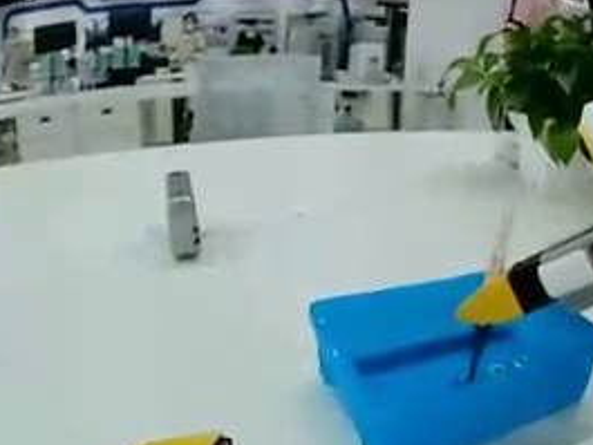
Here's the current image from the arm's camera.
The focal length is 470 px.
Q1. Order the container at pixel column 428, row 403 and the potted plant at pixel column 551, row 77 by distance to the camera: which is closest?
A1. container

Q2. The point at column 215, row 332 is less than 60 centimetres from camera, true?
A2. Yes.

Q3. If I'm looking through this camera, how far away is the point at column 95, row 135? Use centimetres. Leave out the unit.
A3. 238.7

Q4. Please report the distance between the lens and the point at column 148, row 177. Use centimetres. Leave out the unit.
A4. 82.6

